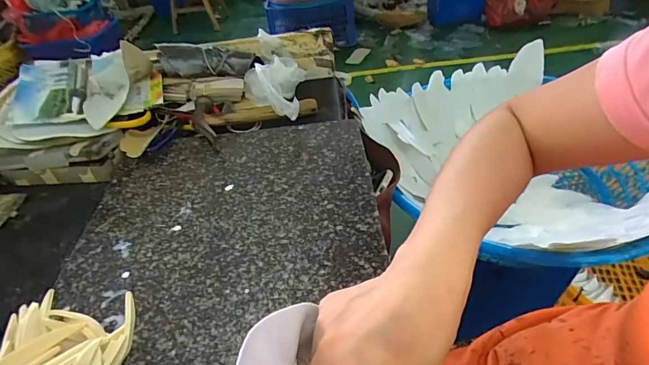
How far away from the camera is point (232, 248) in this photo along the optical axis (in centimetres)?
41.1

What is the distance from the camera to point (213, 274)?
388mm

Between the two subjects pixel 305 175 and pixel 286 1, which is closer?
pixel 305 175

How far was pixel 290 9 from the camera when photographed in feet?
7.00

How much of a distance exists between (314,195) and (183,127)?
0.29 m

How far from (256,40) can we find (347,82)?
361 millimetres

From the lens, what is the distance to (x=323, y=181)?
18.71 inches

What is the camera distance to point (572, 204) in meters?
0.74

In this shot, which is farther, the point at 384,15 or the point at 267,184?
the point at 384,15

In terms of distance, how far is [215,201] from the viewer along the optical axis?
46.6 cm

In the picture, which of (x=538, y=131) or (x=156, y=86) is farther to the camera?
(x=156, y=86)

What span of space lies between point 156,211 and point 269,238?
0.15m

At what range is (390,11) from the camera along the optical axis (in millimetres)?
2241

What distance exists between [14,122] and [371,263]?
51.7cm

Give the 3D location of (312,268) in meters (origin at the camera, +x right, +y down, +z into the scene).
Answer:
(-0.012, 0.085, 0.383)

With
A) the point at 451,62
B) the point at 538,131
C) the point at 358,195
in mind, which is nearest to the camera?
the point at 538,131

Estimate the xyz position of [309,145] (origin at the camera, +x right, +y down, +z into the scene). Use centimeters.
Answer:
(-2.0, -5.0, 53.0)

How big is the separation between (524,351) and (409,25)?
2.18 m

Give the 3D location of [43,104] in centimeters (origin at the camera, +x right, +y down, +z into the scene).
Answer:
(-40.5, -11.3, 55.4)

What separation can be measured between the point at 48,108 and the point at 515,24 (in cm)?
212.7

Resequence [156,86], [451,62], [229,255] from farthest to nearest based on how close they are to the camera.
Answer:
[451,62], [156,86], [229,255]

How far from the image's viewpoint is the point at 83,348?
0.962ft

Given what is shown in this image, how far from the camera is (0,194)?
20.68 inches
